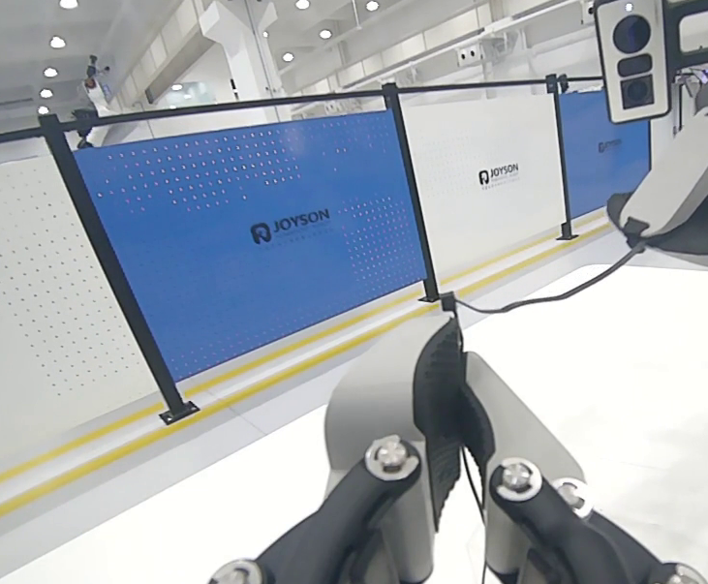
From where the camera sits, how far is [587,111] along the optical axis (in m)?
3.297

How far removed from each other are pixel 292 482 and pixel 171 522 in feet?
0.320

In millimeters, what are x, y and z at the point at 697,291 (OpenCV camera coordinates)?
(428, -7, 515)

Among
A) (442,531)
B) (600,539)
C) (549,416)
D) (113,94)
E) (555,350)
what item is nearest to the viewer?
(600,539)

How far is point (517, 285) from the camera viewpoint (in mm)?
2664

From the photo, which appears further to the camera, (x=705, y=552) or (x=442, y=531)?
(x=442, y=531)

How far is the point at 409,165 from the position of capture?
8.460 feet

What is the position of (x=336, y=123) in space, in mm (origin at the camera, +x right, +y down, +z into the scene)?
(-74, -791, 2349)

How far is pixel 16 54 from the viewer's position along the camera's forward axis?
215.10 inches

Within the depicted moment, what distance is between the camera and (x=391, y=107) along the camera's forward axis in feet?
8.124

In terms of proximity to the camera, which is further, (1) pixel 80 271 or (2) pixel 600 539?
(1) pixel 80 271

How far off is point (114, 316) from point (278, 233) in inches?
29.16

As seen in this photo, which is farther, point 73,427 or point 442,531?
point 73,427

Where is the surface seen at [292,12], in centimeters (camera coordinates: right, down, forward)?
(-67.0, -308.9, 568.0)

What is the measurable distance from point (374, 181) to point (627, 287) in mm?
1990

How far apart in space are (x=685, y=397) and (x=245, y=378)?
2.067 metres

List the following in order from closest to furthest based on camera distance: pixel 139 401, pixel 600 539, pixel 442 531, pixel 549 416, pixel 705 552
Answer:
pixel 600 539 < pixel 705 552 < pixel 442 531 < pixel 549 416 < pixel 139 401

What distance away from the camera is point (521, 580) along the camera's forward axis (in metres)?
0.077

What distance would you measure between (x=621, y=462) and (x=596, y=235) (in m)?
3.382

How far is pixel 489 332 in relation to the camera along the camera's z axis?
0.565 m

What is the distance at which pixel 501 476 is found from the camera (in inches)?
3.18

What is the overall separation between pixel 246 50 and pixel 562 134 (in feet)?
11.457

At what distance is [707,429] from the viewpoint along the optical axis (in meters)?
0.290
